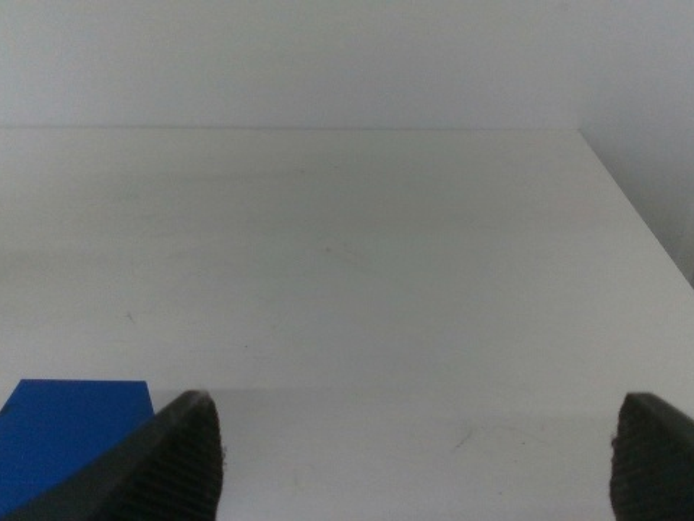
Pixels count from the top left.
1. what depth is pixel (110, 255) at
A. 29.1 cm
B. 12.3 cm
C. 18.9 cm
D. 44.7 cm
D. 44.7 cm
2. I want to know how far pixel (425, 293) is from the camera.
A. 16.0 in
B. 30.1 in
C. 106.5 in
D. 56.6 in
A. 16.0 in
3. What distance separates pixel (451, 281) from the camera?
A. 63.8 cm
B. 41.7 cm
B. 41.7 cm
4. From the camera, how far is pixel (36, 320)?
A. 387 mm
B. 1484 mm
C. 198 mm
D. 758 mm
A. 387 mm
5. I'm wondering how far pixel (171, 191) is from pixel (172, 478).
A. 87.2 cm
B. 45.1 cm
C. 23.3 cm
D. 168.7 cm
B. 45.1 cm
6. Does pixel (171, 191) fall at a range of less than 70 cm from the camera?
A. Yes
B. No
A. Yes
